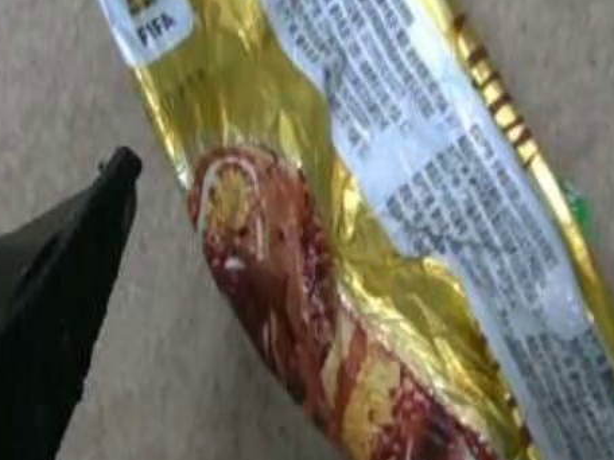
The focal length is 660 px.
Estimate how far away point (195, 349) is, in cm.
15.4
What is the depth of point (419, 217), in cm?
14.3
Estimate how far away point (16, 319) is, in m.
0.08
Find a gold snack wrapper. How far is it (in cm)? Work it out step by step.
Position in the image: (396, 252)
Opposite edges: (230, 301), (534, 144)
Span in the image = sqrt((534 - 230)^2 + (301 - 144)^2) = 342 px
Actual span: about 7.3 cm
Depth = focal length * actual span / span in the image = 660 * 7.3 / 342 = 14.1 cm
